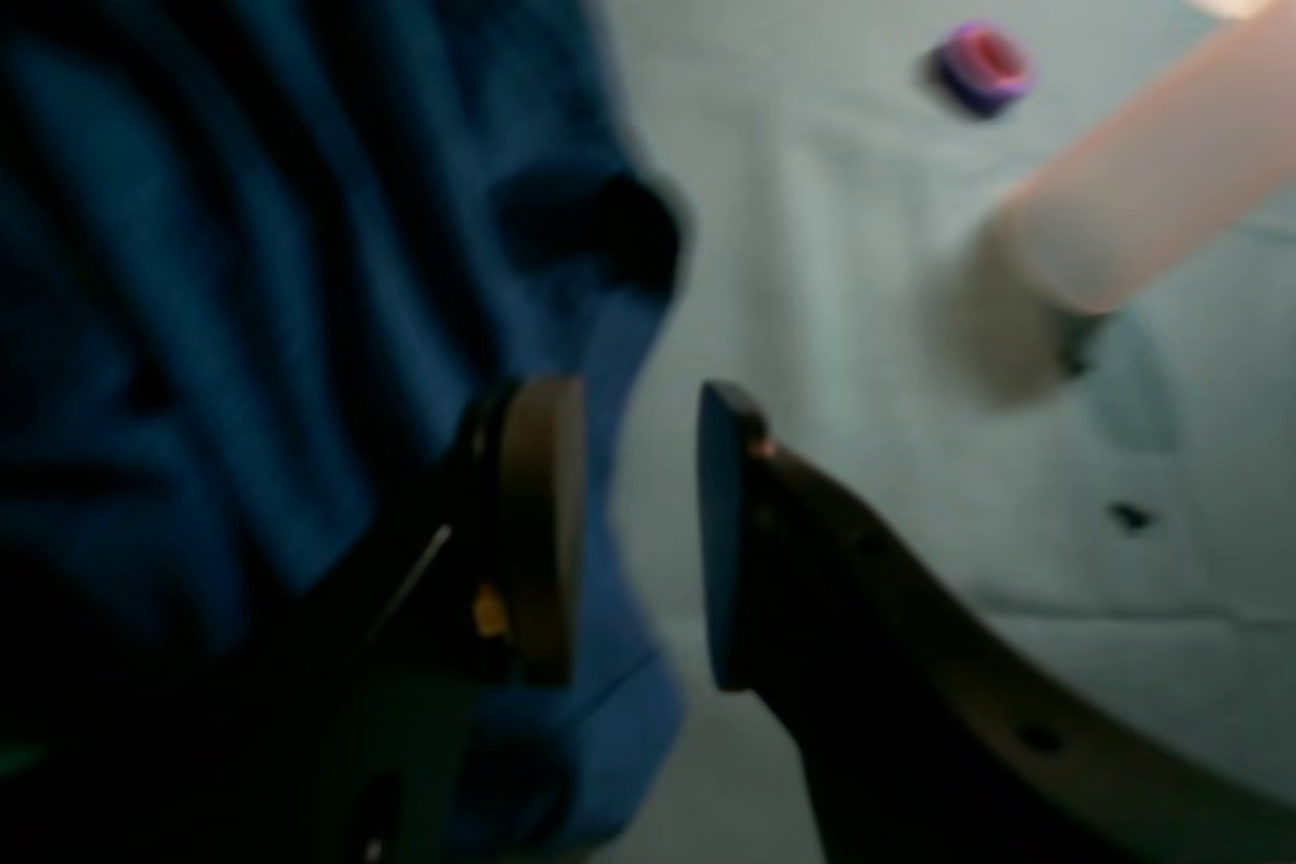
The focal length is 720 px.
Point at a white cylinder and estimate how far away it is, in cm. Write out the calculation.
Pixel: (1178, 170)
Edges: (1148, 84), (1242, 214)
Size in pixels = sqrt((1242 - 1148)^2 + (214 - 84)^2) = 160 px
Physical size: about 6.8 cm
Distance = focal length * physical size / size in pixels = 720 * 6.8 / 160 = 30.6 cm
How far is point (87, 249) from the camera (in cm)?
16.5
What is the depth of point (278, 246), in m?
0.193
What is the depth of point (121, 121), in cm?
19.2
